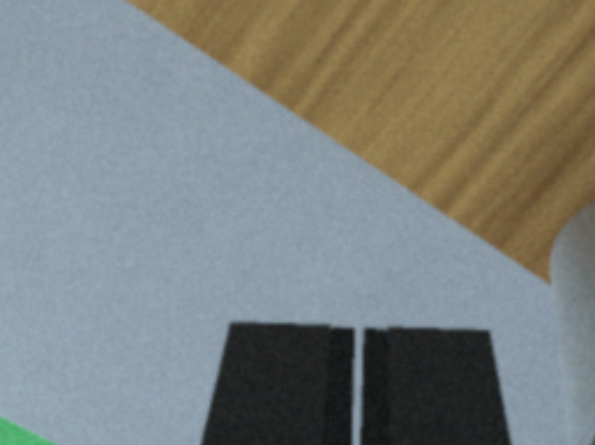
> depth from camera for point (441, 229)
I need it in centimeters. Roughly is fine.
about 34 cm
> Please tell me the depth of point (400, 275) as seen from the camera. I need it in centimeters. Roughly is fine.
about 35 cm
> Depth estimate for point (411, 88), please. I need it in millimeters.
about 317 mm
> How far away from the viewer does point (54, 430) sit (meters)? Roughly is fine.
about 0.38 m
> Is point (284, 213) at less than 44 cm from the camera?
yes
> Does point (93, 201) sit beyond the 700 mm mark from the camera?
no
